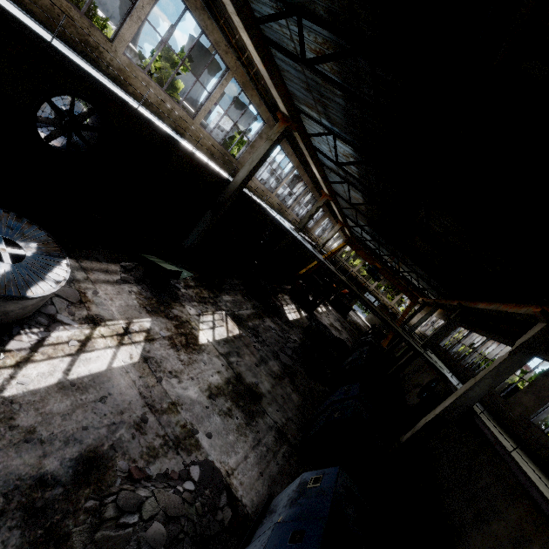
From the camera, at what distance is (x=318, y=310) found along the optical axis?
84.1 feet

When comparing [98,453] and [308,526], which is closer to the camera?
[308,526]

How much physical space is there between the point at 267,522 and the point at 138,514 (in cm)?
244

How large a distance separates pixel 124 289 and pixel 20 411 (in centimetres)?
429

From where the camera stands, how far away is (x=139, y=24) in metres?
8.86

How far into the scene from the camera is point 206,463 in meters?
5.61

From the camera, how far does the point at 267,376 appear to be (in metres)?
10.0

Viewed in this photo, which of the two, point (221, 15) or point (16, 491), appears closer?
point (16, 491)

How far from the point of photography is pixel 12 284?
4579mm

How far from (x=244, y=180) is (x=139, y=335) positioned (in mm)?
8668

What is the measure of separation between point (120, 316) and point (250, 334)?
5.60 meters

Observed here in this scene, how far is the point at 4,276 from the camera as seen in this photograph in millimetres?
4559

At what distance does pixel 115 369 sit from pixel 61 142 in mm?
9279

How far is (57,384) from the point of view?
477 centimetres

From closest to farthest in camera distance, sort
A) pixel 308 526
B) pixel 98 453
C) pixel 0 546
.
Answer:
pixel 0 546 < pixel 308 526 < pixel 98 453

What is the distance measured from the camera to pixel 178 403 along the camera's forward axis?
6.26m

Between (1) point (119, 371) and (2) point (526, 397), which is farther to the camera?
(2) point (526, 397)

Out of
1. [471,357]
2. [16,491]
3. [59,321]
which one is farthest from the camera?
[471,357]

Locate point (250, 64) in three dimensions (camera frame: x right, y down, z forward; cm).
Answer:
(-107, -937, 1241)

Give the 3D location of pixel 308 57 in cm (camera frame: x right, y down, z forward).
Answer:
(128, -829, 1064)

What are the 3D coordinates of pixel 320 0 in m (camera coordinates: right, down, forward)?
(1.26, -7.57, 7.70)

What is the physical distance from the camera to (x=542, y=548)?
7064 mm

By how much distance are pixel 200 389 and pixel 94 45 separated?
10.6 m
